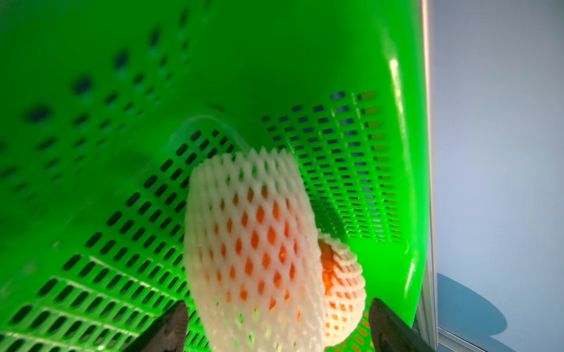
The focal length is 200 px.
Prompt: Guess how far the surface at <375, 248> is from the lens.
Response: Approximately 17.3 centimetres

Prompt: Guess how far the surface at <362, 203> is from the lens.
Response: Approximately 14.6 centimetres

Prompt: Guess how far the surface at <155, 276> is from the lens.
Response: Approximately 11.5 centimetres

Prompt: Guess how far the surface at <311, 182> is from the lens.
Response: Approximately 15.0 centimetres

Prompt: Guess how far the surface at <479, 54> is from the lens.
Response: Approximately 14.1 centimetres

